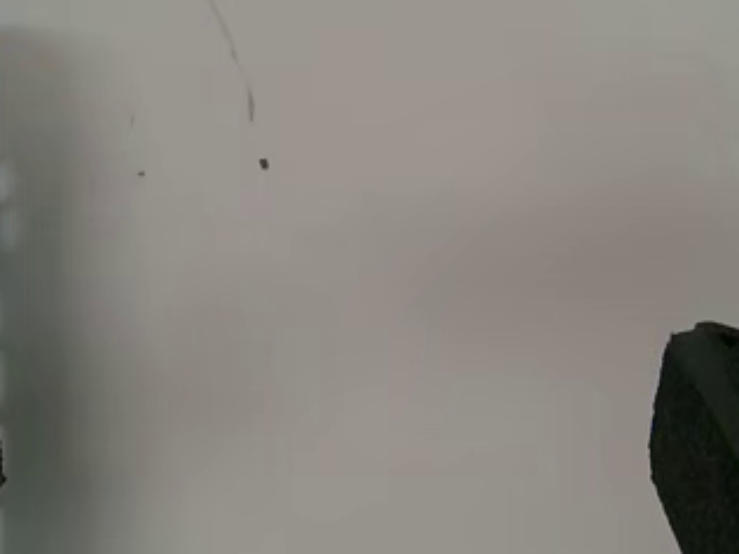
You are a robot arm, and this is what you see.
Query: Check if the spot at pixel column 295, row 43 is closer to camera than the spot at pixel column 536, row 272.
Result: No.
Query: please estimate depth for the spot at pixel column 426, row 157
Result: Estimated at 43.2 cm.
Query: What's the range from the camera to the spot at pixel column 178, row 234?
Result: Close to 41.6 cm.
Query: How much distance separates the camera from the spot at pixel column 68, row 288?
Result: The spot at pixel column 68, row 288 sits about 40.5 cm away.
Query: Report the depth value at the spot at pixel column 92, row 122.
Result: Its depth is about 44.6 cm.
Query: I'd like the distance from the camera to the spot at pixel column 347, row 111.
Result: Roughly 44.5 cm.
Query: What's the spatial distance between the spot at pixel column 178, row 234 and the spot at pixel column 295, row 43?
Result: My estimate is 12.2 cm.
